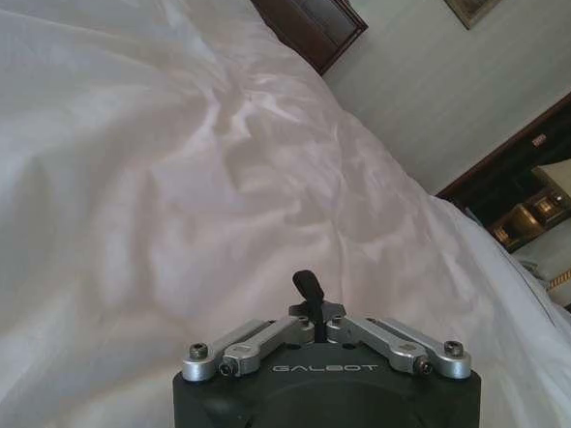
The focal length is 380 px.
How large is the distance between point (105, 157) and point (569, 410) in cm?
91.2

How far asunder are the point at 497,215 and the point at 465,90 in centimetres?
109.8

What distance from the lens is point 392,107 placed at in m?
3.159

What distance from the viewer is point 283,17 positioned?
97.45 inches

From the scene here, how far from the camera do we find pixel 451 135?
322.2 centimetres

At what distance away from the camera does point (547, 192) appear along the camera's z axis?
2.211 metres

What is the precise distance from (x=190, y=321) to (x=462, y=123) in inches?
133.98

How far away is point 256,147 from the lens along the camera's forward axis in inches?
18.83

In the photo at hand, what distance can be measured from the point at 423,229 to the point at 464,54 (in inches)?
103.13

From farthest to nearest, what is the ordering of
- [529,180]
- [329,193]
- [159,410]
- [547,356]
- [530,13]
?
1. [529,180]
2. [530,13]
3. [547,356]
4. [329,193]
5. [159,410]

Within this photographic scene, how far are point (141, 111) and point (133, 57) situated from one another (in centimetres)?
9.1

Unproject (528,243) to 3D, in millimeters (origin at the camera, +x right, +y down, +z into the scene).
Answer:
(1522, 188, 2339)

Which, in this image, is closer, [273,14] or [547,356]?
[547,356]

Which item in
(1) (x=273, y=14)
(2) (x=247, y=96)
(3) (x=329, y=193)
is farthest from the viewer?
(1) (x=273, y=14)

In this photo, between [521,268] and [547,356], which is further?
[521,268]

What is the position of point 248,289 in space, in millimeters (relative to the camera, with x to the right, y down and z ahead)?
(-28, 58, 293)

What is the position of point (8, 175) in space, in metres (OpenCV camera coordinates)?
(-0.147, -0.021, 0.205)

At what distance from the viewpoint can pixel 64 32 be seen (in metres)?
0.320

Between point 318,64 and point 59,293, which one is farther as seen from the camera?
point 318,64

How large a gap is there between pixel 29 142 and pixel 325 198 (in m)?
0.354

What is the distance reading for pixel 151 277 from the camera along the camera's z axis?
242mm

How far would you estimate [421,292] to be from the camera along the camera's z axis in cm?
56.0

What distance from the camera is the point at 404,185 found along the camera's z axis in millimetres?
1042
